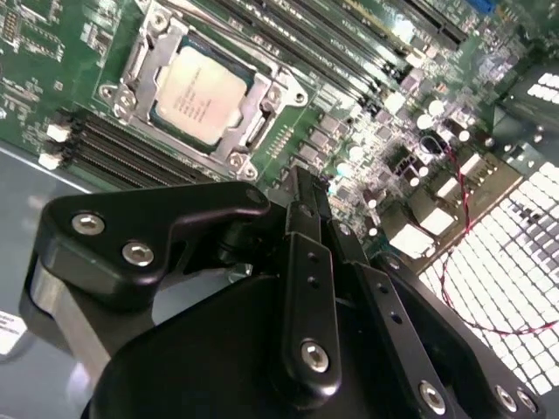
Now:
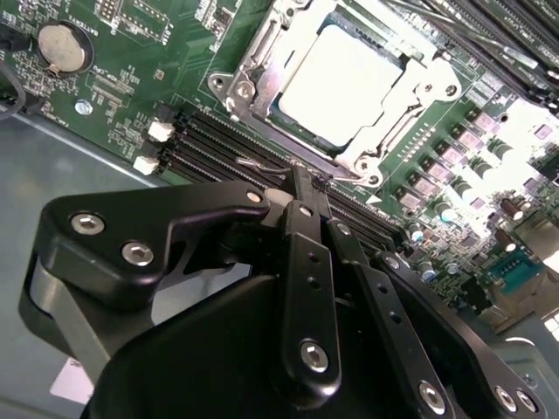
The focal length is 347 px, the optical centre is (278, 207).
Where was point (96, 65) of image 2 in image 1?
[4, 77]
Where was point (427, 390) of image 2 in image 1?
on the gripper
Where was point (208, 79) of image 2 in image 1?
[99, 90]
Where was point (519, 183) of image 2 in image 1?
[374, 176]
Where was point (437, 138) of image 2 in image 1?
[296, 137]
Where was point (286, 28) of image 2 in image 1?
[153, 48]
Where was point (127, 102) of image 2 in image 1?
[35, 108]
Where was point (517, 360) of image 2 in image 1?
hidden
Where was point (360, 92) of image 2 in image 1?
[220, 100]
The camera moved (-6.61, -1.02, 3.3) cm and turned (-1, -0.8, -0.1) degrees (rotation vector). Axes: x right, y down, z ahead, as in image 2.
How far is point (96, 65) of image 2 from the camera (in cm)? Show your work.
In image 1: (4, 77)
Lens distortion: small
Without the rotation = (4, 77) rotated by (1, 0.8, 0.1) degrees = (10, 71)
Shift in x = 10 - 96 = -86 px
Pixels from centre = 10 - 278 = -268 px
Depth = (focal length * move right - pixels from centre * move ahead) / shift = (347 * (-6.61) - (-268) * 3.3) / (-86) = (-2293.67 - (-884.4)) / (-86) = -1409.27 / (-86) = 16.4 cm
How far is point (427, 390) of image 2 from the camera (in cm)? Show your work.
In image 1: it moves with the camera, so can't triangulate
Depth by eye: about 6.7 cm
